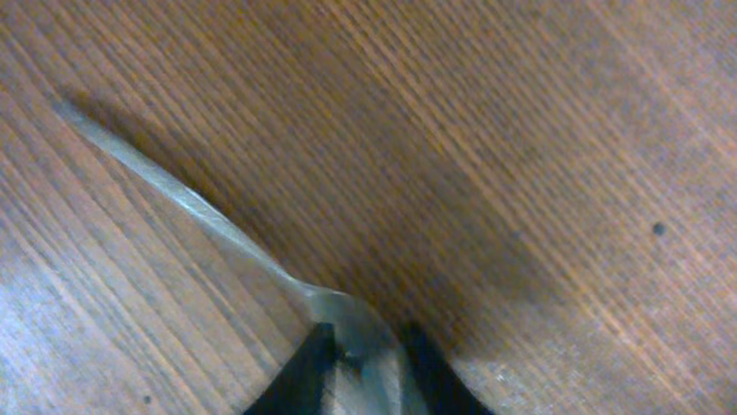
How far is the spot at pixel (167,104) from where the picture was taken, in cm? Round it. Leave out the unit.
11

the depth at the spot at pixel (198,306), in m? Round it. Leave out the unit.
0.10

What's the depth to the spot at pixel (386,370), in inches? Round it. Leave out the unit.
4

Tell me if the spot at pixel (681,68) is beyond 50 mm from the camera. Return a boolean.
True

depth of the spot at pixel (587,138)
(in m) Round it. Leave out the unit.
0.10

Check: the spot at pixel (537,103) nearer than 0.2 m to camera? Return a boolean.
True

